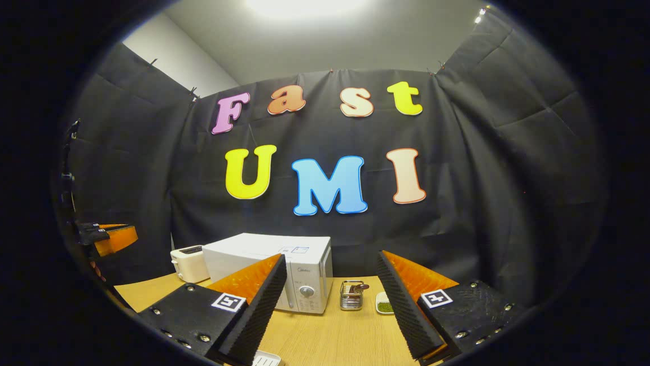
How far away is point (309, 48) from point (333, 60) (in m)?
0.39

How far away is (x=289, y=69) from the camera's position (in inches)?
84.14

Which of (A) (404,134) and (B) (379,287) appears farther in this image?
(A) (404,134)

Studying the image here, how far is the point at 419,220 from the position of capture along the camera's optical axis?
2.475 feet

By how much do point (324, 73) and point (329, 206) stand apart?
3.206ft

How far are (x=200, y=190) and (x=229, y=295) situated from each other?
112.2 cm

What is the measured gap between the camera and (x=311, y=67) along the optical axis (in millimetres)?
2096

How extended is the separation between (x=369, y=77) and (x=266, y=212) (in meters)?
1.12

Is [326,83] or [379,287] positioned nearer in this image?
[379,287]

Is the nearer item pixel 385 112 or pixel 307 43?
pixel 385 112

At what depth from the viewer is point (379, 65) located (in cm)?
193.2

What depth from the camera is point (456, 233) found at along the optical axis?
2.256ft

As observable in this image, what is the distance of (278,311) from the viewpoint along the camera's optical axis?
42.4cm

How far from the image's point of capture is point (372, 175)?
0.84m

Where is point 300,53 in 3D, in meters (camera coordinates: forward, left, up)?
(1.831, 0.344, 1.951)

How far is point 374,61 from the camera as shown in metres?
1.86

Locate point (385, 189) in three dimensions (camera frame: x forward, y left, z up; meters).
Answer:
(0.814, -0.283, -0.035)
